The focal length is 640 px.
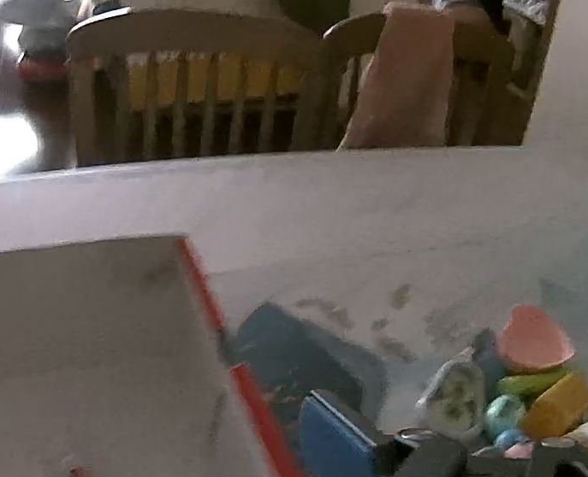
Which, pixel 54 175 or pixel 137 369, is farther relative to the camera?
pixel 54 175

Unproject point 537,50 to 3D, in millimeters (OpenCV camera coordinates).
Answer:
(1307, -954, 3078)

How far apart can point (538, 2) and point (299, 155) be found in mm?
2961

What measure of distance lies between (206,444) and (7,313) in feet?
0.52

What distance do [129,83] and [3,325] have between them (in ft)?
5.63

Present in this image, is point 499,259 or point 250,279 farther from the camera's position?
point 499,259

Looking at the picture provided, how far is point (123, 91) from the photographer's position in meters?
1.97

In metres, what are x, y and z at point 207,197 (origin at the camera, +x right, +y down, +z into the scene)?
(-0.086, -0.042, 0.642)

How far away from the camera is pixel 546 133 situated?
1.48m

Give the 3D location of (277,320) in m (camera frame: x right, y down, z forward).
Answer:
(-0.012, 0.065, 0.514)

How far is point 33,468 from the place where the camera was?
361 mm

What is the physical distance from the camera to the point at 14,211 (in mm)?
578

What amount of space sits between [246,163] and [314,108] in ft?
1.54

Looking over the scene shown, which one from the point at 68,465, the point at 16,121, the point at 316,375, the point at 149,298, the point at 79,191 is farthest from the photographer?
the point at 16,121

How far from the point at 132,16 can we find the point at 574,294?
81.0 cm

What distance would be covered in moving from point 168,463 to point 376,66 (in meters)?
0.99

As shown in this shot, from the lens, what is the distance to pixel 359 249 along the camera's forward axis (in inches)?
24.02

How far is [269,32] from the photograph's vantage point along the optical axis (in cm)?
107.2

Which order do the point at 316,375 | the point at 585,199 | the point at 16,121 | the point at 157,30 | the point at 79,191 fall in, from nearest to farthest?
the point at 316,375
the point at 79,191
the point at 585,199
the point at 157,30
the point at 16,121

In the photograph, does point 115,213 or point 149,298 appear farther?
point 115,213

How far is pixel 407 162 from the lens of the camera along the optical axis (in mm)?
764

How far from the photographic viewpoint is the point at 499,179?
77.1 cm

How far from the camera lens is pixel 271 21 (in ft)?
3.49
